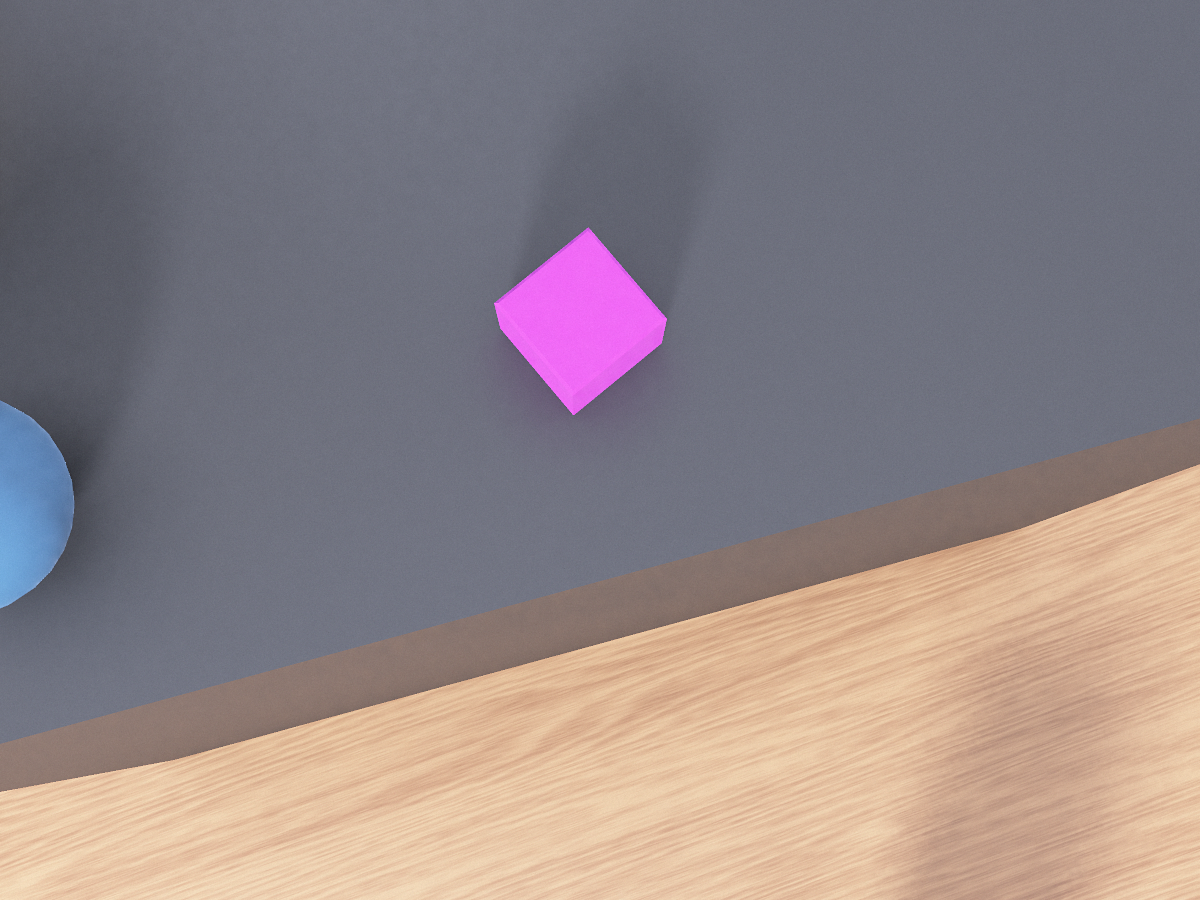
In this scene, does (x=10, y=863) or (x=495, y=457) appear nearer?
(x=495, y=457)

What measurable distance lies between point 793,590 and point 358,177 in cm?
52.4

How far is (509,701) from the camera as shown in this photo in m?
0.802

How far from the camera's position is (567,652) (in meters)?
0.802

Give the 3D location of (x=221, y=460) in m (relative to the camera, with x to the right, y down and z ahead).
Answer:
(-0.072, 0.002, 0.304)

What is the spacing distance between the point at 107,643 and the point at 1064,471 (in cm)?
21.1

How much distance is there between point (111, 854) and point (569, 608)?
1.661ft

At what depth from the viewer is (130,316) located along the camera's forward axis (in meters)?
0.308

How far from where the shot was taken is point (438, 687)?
2.607ft

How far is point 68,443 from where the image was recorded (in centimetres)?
30.4

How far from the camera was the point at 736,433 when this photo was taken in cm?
30.5

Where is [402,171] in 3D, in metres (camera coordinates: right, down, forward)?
(-0.039, -0.054, 0.312)

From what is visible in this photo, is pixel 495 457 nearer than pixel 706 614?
Yes

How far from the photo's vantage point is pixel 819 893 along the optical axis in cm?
78.9

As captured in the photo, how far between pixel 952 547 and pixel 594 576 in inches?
21.40

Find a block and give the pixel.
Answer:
(580, 321)

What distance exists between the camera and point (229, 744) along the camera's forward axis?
789 millimetres
